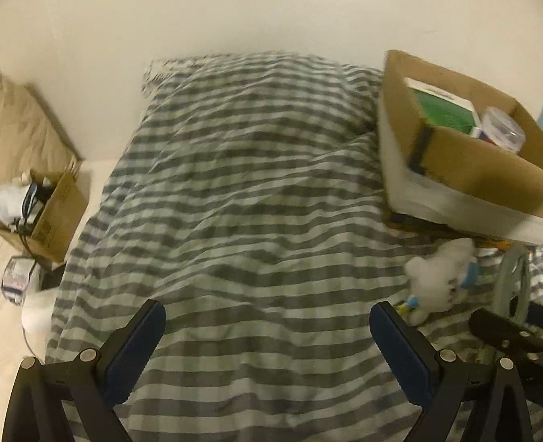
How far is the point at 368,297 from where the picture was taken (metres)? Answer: 0.160 m, roughly.
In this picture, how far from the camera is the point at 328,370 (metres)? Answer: 0.125 m, roughly.
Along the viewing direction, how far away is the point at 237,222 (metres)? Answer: The camera is 0.198 m from the point at 237,222.
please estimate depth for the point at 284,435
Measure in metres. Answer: Roughly 0.085 m.
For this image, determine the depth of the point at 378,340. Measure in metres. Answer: It's roughly 0.092 m from the lens.
